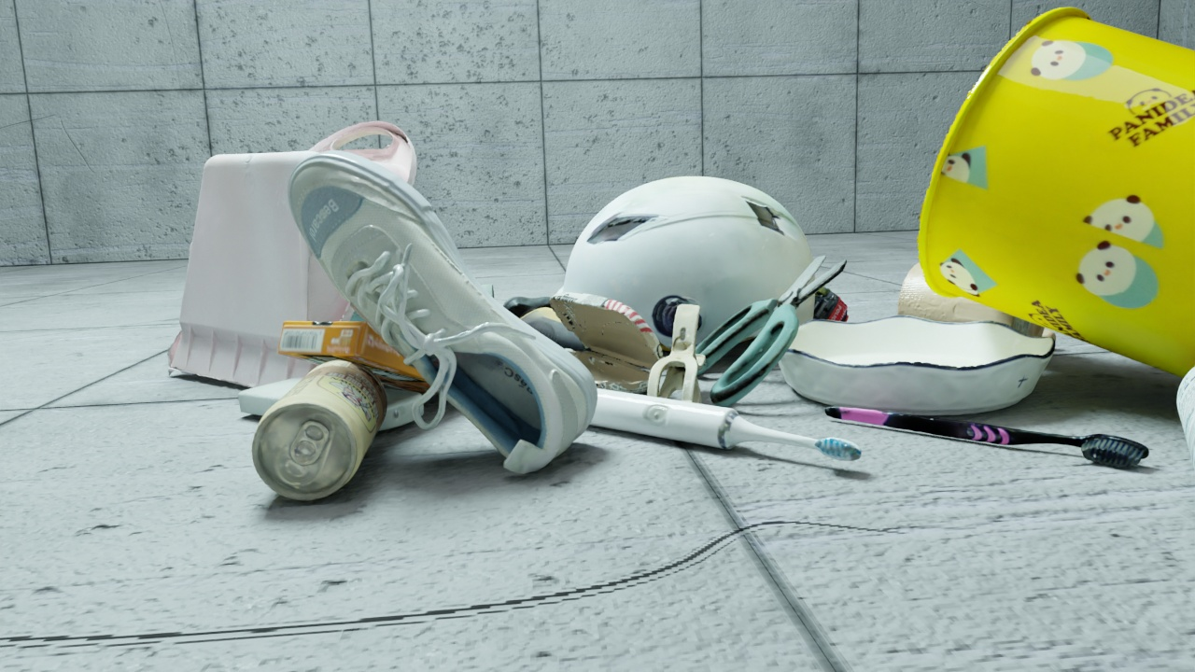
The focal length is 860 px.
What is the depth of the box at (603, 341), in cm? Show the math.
Opposite edges: (566, 292), (642, 393)
Physical size parallel to the image plane ≈ 10.4 cm
Apparent size = √((642 − 566)² + (393 − 292)²) = 126 px
Depth = focal length × physical size / apparent size = 860 × 10.4 / 126 = 71.0 cm
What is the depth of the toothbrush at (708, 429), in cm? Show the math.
Opposite edges: (595, 407), (861, 451)
Physical size parallel to the image plane ≈ 17.2 cm
Apparent size = √((861 − 595)² + (451 − 407)²) = 270 px
Depth = focal length × physical size / apparent size = 860 × 17.2 / 270 = 54.8 cm
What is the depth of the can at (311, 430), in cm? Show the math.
Opposite edges: (375, 378), (267, 485)
Physical size parallel to the image plane ≈ 9.0 cm
Apparent size = √((375 − 267)² + (485 − 378)²) = 152 px
Depth = focal length × physical size / apparent size = 860 × 9.0 / 152 = 50.9 cm
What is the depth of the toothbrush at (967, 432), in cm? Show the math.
Opposite edges: (826, 408), (1140, 461)
Physical size parallel to the image plane ≈ 19.7 cm
Apparent size = √((1140 − 826)² + (461 − 408)²) = 318 px
Depth = focal length × physical size / apparent size = 860 × 19.7 / 318 = 53.3 cm
